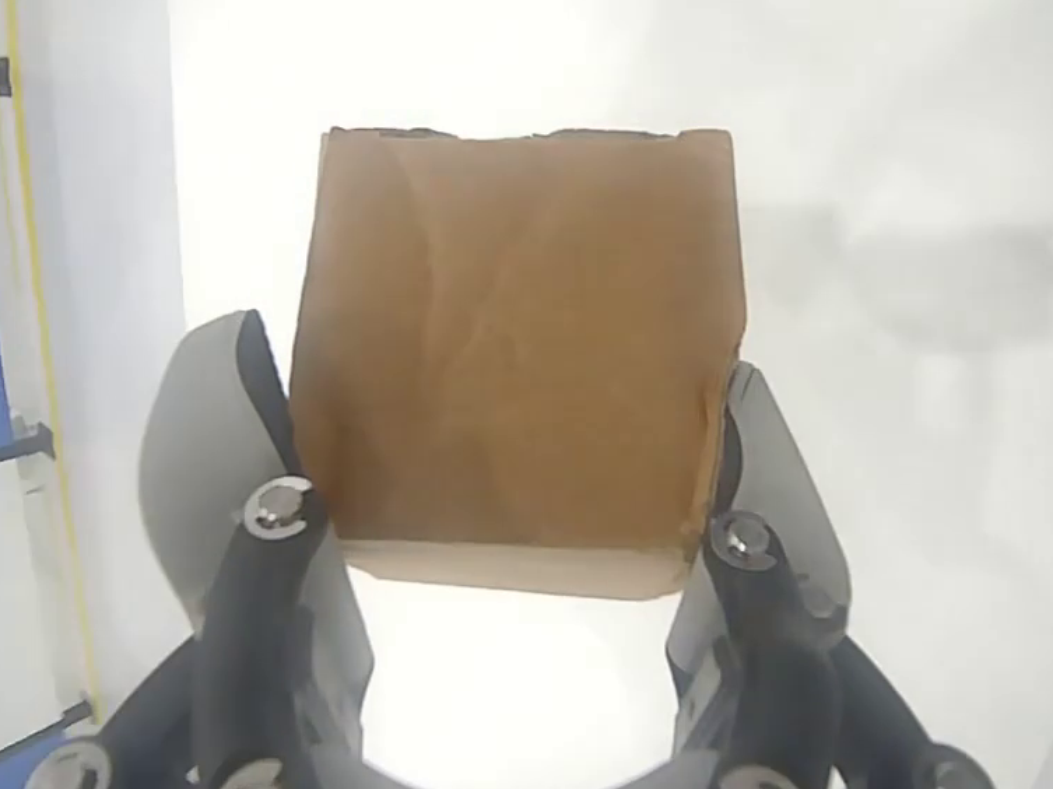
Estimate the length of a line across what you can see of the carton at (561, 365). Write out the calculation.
Real span: about 8.0 cm
Edge pixels: (291, 364), (733, 366)
Span in the image = sqrt((733 - 291)^2 + (366 - 364)^2) = 442 px
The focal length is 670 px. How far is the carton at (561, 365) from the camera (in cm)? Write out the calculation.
Distance = focal length * real span / span in the image = 670 * 8.0 / 442 = 12.1 cm
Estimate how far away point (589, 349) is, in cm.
12.0
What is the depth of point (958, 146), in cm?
21.7
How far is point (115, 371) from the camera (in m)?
2.44
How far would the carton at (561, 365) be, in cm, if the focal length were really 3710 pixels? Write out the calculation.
Distance = focal length * real span / span in the image = 3710 * 8.0 / 442 = 67.1 cm
